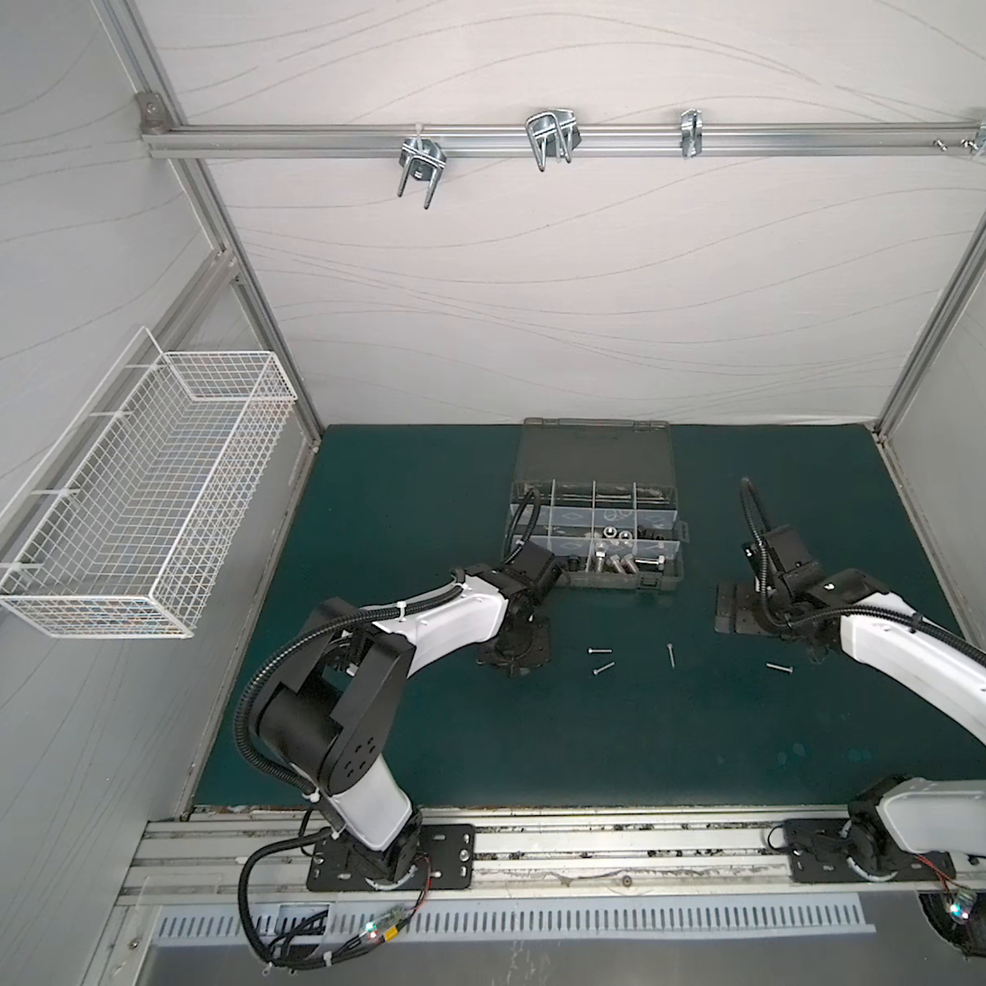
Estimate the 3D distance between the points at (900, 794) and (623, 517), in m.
0.579
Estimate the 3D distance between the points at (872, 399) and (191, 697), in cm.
131.1
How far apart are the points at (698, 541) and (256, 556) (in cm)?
78.5
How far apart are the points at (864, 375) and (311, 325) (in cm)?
106.2
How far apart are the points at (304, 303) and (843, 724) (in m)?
1.096
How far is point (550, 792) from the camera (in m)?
0.805
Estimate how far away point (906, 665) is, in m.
0.541
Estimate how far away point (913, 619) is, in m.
0.546
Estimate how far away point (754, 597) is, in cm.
79.5
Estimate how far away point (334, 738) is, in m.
0.457
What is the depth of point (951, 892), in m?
0.731
